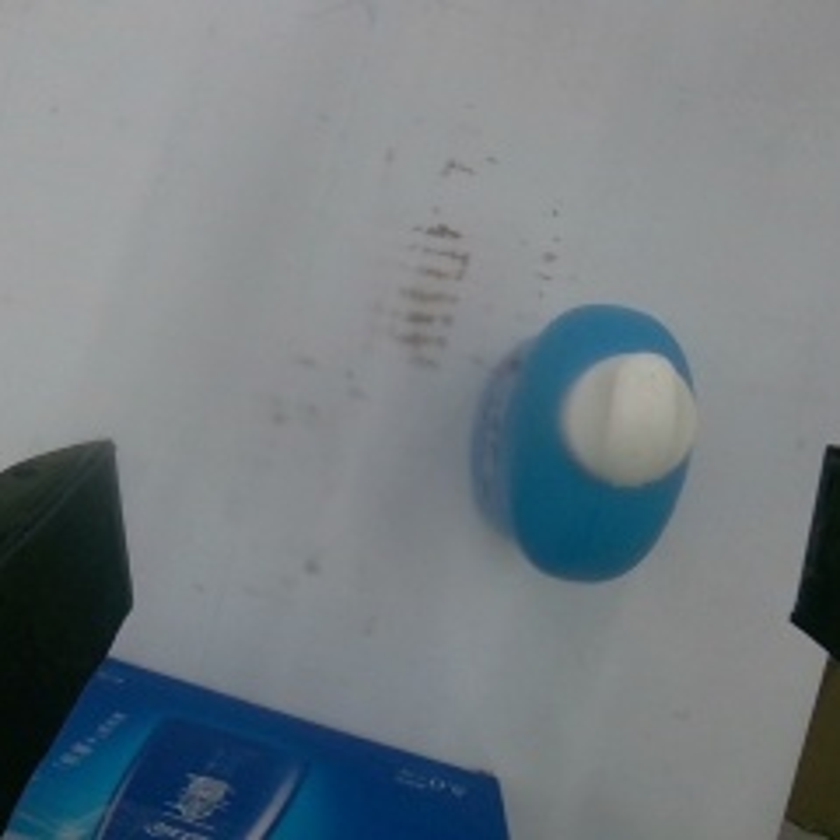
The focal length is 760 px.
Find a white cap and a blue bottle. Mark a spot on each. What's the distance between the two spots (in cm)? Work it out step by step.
White cap: pixel (628, 421), depth ≈ 18.5 cm
Blue bottle: pixel (582, 432), depth ≈ 19.2 cm
Offset across the image ≈ 1.0 cm
Depth offset = 19.2 − 18.5 = 0.7 cm
Straight-line distance = √(offset across the image² + depth offset²) = √(1.0² + 0.7²) = 1.2 cm
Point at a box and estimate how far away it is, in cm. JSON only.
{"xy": [180, 764], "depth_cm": 30.0}
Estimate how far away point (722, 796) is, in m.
0.372
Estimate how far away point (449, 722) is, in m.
0.377
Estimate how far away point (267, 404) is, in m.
0.385
